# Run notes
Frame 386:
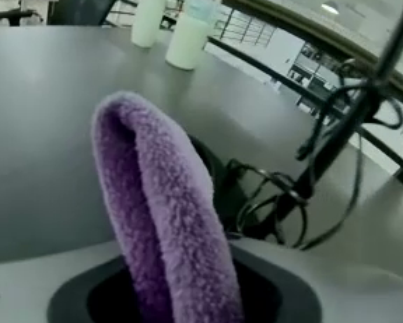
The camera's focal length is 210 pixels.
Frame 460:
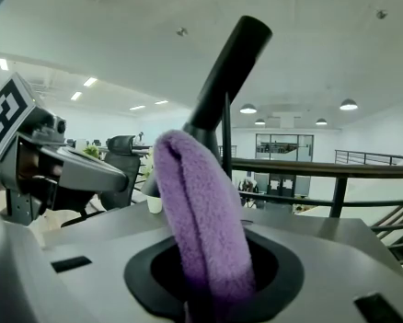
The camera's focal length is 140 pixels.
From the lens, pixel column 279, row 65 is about 2.903 metres away.
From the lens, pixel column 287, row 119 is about 5.158 metres away.
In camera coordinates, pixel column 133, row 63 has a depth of 2.181 metres.
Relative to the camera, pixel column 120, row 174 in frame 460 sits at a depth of 0.159 metres.
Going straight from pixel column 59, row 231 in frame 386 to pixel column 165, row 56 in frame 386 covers 0.511 metres.
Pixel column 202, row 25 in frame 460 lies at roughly 2.010 metres from the camera.
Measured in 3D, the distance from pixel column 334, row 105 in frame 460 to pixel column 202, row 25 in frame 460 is 5.683 metres.
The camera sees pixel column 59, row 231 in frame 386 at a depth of 0.155 metres.
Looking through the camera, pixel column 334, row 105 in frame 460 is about 3.826 metres away.
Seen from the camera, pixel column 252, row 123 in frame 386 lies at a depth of 0.432 metres.
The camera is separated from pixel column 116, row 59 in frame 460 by 1.921 metres.
